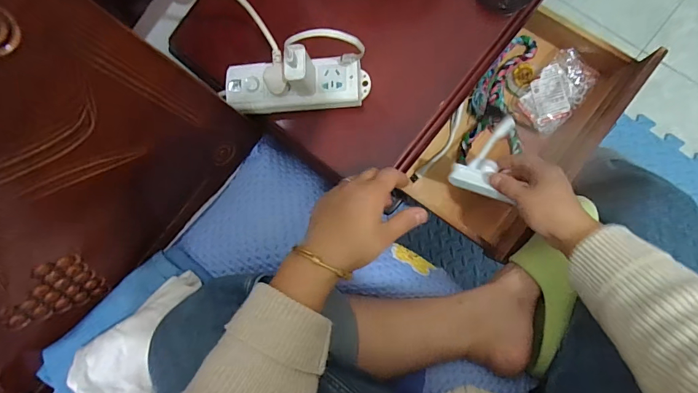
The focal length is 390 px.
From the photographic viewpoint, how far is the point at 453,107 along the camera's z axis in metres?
0.483

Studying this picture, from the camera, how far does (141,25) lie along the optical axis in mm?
499

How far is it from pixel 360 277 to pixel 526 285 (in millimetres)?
203

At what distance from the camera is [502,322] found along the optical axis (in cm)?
46.6

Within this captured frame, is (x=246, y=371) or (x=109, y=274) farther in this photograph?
(x=109, y=274)

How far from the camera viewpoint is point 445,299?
48.5 centimetres

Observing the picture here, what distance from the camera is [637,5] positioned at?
0.907 m

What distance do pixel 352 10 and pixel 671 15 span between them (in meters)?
0.841

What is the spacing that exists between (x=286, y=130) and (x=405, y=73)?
0.181 meters

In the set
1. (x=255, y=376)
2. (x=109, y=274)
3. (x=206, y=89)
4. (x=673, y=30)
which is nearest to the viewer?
(x=255, y=376)

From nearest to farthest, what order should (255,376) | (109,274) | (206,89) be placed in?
(255,376)
(206,89)
(109,274)

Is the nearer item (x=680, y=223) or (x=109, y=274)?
(x=680, y=223)

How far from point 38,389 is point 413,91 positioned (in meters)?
0.632

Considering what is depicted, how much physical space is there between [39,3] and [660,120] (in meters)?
1.087

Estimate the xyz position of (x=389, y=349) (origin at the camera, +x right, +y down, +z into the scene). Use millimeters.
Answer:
(45, 171, 433)

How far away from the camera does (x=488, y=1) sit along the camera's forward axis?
47.8 centimetres

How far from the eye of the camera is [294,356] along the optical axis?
0.305 metres

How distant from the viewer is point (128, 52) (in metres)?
0.333

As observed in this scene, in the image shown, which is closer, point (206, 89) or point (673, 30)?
point (206, 89)

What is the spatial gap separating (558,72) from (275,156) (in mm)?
468

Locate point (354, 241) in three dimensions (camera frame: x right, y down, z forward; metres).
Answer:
(0.005, 0.040, 0.340)

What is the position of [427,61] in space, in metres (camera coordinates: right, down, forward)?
(0.107, -0.183, 0.527)

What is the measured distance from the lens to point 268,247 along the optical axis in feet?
1.560
